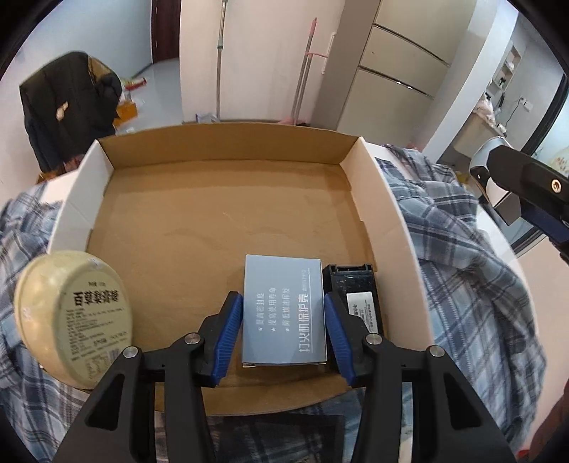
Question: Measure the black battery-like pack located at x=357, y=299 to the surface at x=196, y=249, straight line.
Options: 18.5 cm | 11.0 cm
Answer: 11.0 cm

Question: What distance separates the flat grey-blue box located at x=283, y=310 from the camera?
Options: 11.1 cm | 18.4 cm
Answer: 11.1 cm

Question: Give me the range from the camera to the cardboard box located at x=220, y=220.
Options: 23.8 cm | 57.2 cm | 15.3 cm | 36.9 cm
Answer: 15.3 cm

